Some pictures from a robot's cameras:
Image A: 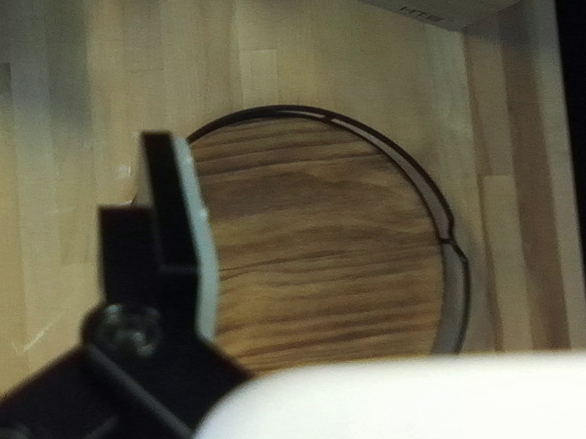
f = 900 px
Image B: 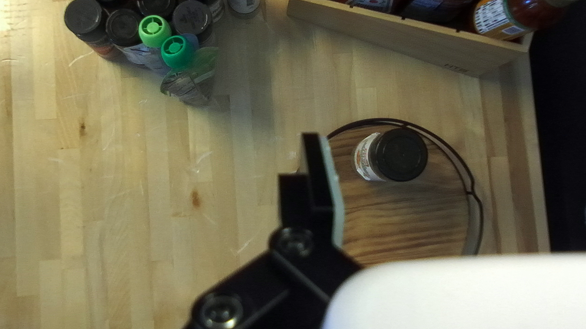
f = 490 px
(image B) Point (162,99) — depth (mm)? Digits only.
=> 635
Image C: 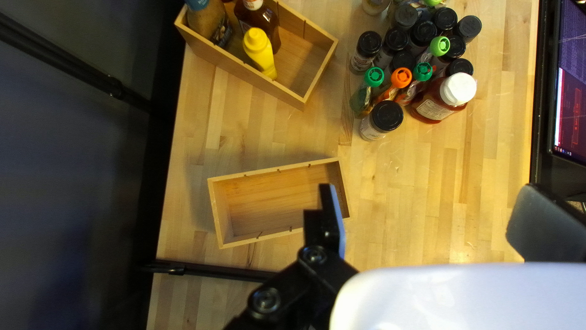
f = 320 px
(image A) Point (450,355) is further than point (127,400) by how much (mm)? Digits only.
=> 581
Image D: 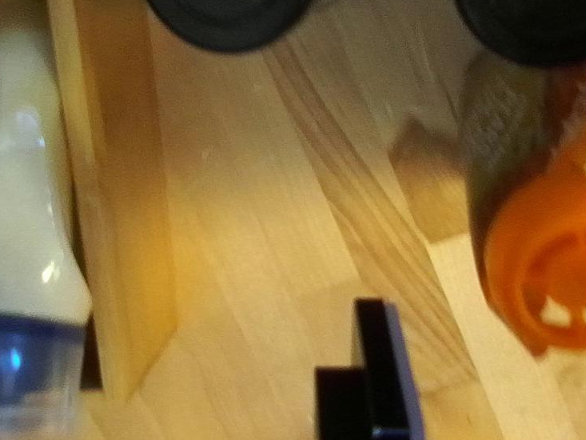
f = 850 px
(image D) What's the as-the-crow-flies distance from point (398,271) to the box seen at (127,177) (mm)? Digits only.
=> 110
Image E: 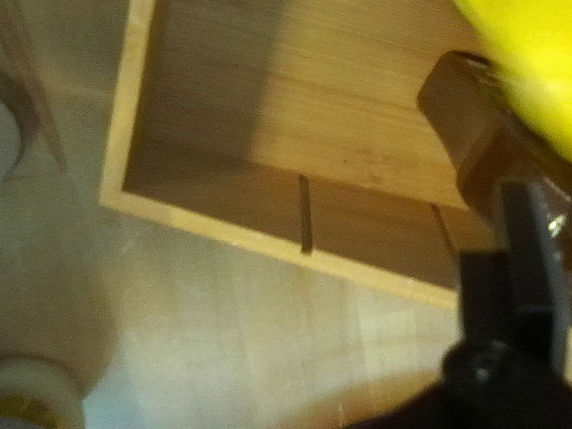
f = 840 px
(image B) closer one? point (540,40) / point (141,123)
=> point (141,123)
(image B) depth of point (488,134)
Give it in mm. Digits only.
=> 670
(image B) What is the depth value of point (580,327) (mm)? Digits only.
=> 72
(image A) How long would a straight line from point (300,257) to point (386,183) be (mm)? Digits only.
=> 81
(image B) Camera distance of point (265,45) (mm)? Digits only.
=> 649
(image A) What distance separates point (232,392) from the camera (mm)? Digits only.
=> 92
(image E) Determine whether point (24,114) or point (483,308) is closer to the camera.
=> point (483,308)
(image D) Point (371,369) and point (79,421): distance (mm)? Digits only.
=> 284
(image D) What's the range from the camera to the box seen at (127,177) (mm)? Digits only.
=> 291
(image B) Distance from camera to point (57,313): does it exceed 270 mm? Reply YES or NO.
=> YES.
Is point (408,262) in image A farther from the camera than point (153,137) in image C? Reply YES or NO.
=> NO.
